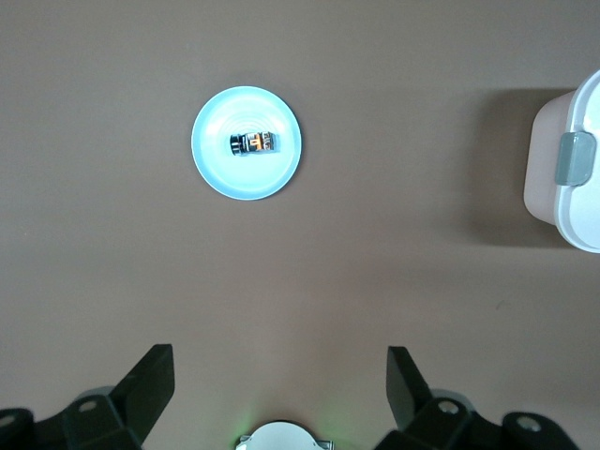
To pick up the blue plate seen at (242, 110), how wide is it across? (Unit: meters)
0.184

